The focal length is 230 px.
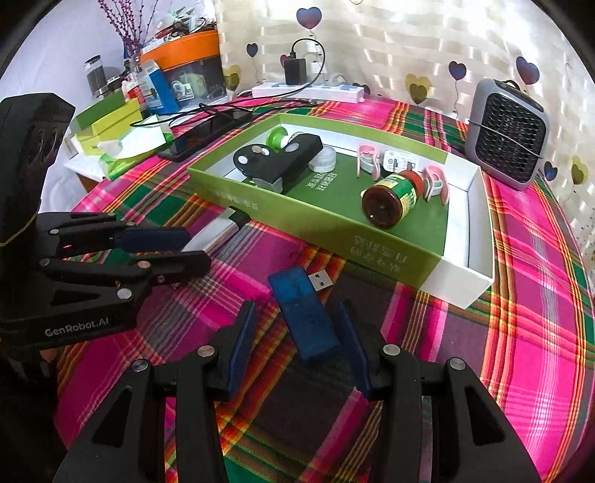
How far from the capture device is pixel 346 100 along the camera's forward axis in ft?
1.248

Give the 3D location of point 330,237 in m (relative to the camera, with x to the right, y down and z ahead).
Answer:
(0.021, -0.007, 0.139)

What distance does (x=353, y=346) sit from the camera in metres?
0.084

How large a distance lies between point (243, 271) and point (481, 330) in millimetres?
164

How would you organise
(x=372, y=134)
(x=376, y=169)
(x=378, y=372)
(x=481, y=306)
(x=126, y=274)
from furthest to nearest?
(x=372, y=134) → (x=376, y=169) → (x=481, y=306) → (x=126, y=274) → (x=378, y=372)

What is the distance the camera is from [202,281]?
14.5 centimetres

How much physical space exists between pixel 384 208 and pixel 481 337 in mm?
111

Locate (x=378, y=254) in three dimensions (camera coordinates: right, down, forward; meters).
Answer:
(0.047, 0.003, 0.126)

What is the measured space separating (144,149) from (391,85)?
1.689 feet

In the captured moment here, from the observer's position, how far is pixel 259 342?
118 mm

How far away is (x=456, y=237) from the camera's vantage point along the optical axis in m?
0.150

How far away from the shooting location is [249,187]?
14.6 cm

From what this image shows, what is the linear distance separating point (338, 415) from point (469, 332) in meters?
0.094

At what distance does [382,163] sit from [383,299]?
0.469 feet

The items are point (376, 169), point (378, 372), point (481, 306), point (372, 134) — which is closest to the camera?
point (378, 372)

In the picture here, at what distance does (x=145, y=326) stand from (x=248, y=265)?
0.086 m

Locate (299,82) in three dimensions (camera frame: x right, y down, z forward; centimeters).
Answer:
(0.8, -36.9, 40.9)

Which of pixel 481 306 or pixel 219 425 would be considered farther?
pixel 481 306

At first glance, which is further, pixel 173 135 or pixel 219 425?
pixel 173 135

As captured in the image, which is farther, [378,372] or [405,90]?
[405,90]

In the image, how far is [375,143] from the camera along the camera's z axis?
0.213m

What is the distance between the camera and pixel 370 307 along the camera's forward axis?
0.413 ft

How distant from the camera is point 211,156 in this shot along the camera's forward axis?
0.630ft
